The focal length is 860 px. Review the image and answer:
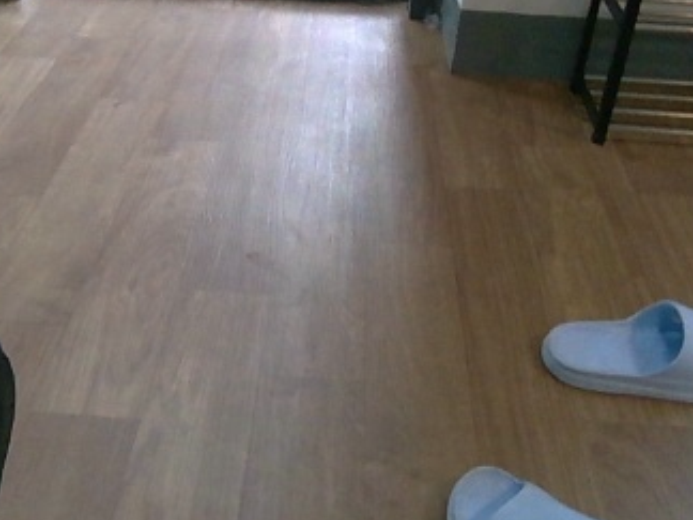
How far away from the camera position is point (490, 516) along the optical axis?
656 millimetres

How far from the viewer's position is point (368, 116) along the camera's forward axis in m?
1.211

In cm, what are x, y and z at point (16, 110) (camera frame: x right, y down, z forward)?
(-47.4, -21.4, 117.9)

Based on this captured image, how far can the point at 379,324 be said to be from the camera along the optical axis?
33.96 inches

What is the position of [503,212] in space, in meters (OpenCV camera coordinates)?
(0.185, -0.057, 1.033)

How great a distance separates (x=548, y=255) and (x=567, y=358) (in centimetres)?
17.9

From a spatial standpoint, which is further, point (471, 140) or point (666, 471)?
point (471, 140)

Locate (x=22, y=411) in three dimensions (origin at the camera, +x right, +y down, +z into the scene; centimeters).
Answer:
(-28.4, 13.3, 74.0)

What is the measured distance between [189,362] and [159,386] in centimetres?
4.0

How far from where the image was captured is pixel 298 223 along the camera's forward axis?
994 mm

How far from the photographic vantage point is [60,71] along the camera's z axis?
1279 millimetres

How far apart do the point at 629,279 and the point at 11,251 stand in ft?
2.208

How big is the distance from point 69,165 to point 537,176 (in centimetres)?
59.9

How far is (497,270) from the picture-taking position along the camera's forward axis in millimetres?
944

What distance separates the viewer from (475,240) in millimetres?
985

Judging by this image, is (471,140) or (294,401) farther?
(471,140)

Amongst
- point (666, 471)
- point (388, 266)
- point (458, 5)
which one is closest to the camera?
point (666, 471)

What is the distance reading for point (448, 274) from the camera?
3.056 ft

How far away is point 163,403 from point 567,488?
1.142 ft

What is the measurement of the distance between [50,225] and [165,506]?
16.43 inches

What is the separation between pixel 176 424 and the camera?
2.436 feet

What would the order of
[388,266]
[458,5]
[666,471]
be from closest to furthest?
[666,471]
[388,266]
[458,5]

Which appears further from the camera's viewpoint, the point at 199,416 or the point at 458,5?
the point at 458,5
